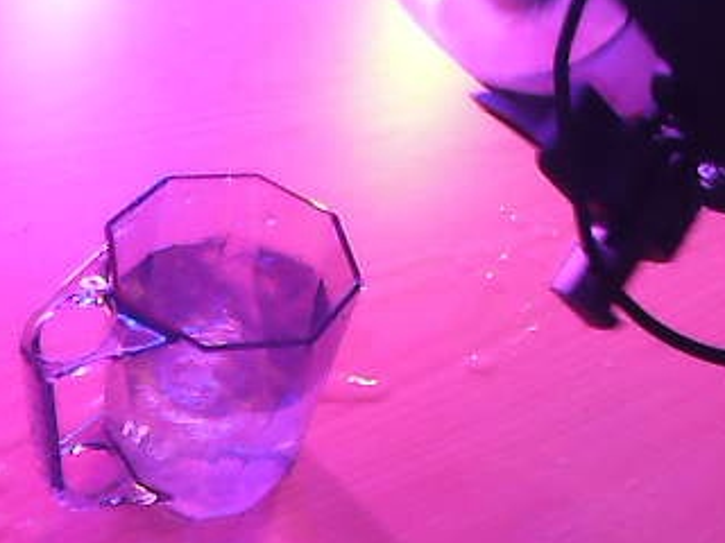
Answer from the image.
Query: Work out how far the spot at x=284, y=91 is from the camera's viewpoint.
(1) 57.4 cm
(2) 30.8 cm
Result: 1
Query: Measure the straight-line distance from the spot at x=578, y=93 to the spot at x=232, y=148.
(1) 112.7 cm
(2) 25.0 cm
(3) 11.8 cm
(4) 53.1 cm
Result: 2
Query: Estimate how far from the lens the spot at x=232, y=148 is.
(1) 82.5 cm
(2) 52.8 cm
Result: 2
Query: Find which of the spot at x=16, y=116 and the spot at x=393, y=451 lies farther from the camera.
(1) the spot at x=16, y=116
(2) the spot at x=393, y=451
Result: 1
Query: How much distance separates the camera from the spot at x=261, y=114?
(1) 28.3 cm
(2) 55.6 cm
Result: 2
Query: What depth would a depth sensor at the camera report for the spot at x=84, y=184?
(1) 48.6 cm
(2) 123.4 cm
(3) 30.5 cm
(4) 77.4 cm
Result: 1
